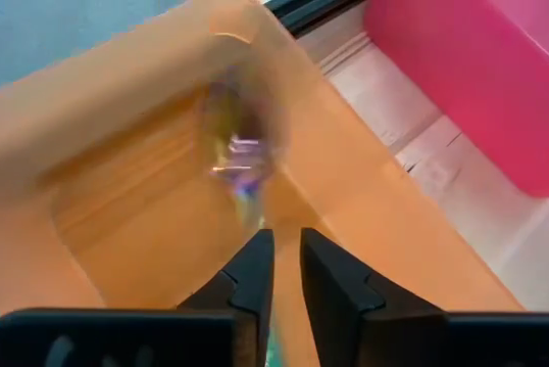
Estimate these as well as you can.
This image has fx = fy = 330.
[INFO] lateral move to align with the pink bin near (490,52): Right 10.9 cm
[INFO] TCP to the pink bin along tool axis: 8.8 cm
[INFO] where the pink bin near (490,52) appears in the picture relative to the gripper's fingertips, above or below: Above
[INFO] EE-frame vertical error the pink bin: Up 6.3 cm
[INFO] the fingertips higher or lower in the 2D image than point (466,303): Higher
